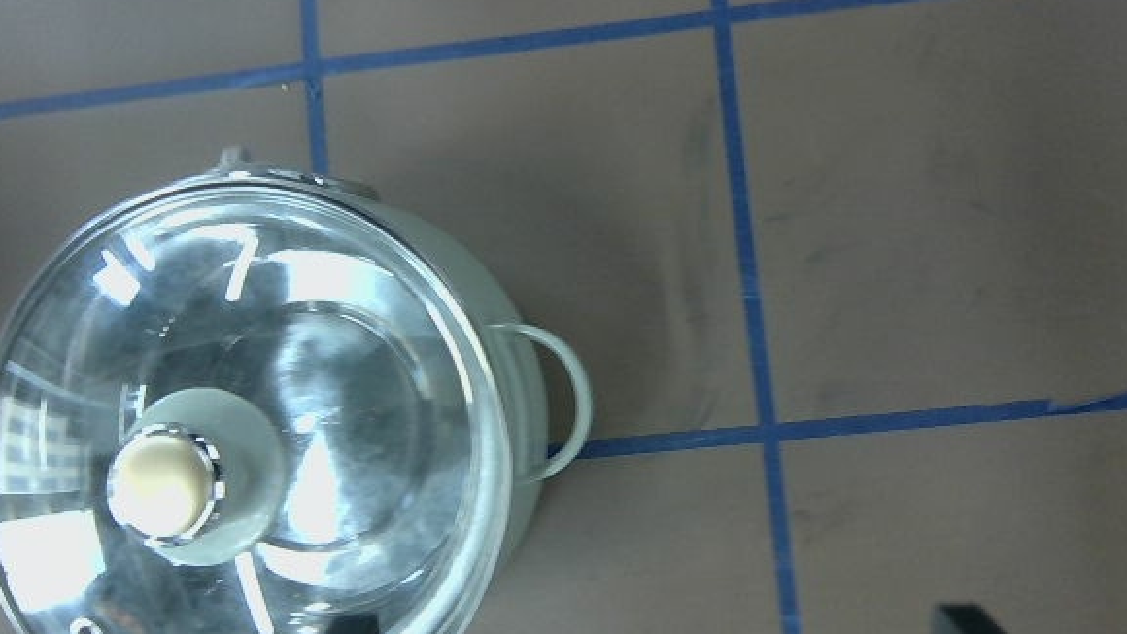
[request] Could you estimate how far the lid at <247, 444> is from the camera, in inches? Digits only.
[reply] 14
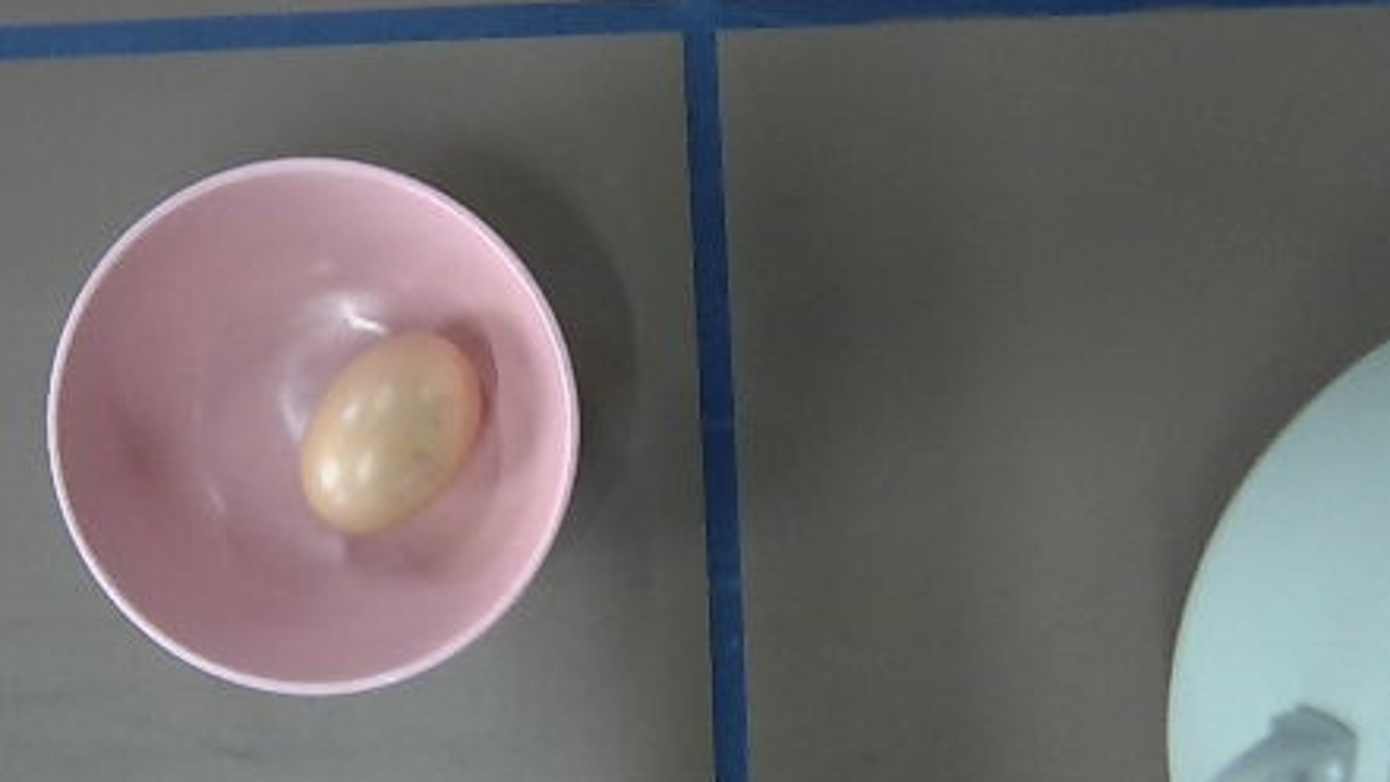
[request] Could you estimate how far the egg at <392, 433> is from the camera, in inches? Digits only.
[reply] 15
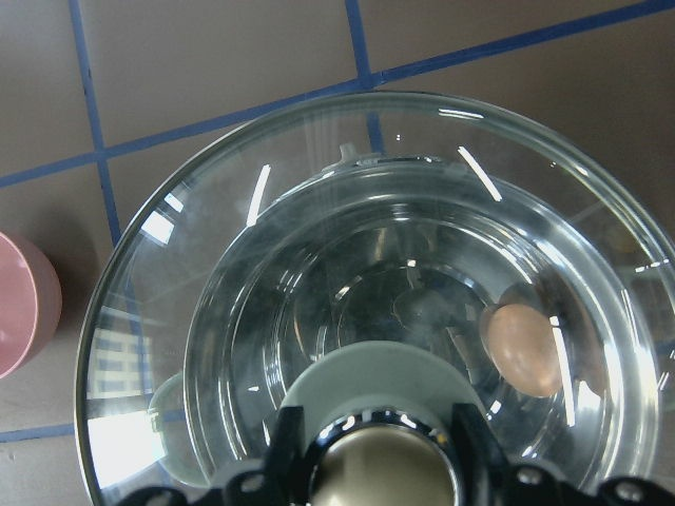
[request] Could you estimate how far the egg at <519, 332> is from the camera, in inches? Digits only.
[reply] 11
